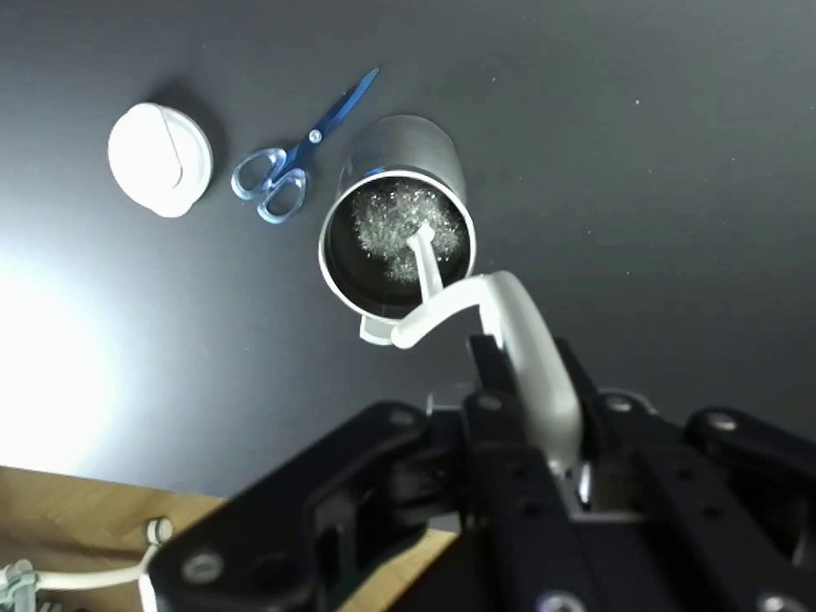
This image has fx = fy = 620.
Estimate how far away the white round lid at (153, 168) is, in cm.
55.1
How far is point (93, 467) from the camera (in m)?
0.691
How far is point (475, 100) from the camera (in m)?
0.524
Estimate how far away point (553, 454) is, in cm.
13.3
